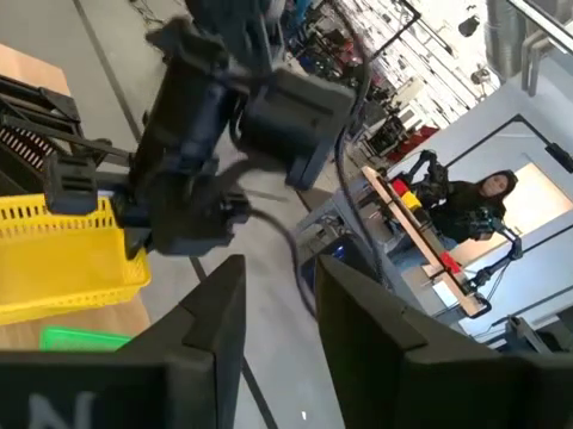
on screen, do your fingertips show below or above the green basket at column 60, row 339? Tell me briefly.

In the image, the fingertips are above the green basket at column 60, row 339.

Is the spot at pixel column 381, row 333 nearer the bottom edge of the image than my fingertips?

Yes.

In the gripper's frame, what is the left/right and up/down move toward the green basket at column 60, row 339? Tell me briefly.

177 mm left and 182 mm down should do it.

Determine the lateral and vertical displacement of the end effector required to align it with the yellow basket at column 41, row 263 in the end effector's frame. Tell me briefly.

You'd move 221 mm left and 139 mm down.

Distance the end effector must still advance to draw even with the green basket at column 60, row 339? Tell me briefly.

Still 200 mm.

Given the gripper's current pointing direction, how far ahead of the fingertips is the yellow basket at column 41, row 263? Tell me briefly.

The yellow basket at column 41, row 263: 270 mm.

